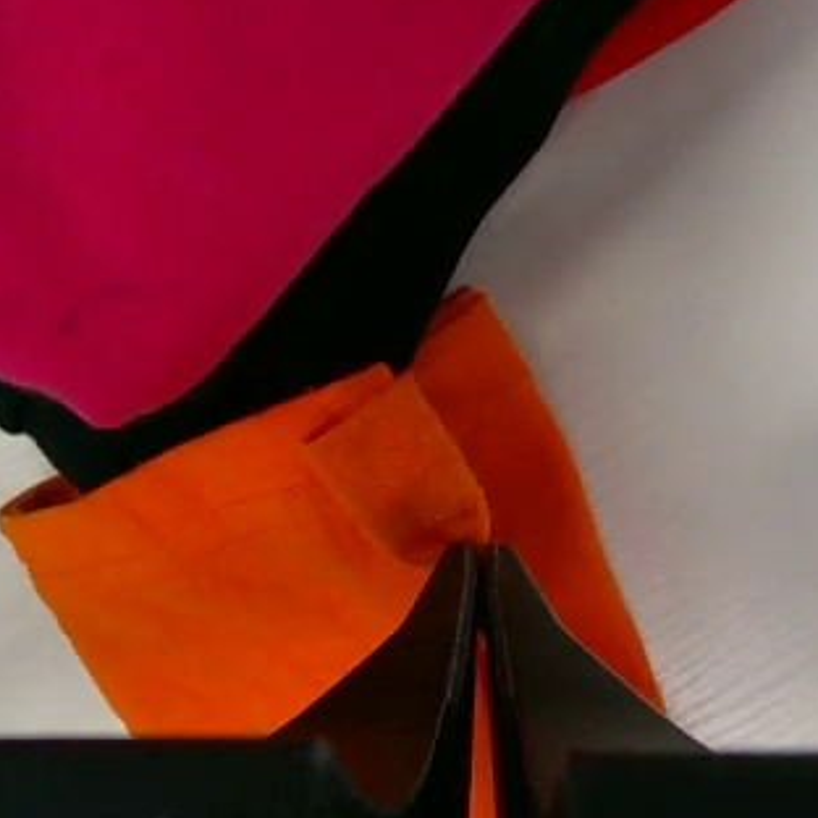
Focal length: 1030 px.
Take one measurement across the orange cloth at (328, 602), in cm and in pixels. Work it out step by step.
Physical size ≈ 10.6 cm
Endpoints: (111, 703), (580, 487)
Apparent size = √((580 − 111)² + (703 − 487)²) = 516 px
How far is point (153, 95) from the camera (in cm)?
12.1
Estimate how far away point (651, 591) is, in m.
0.230
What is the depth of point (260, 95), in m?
0.124
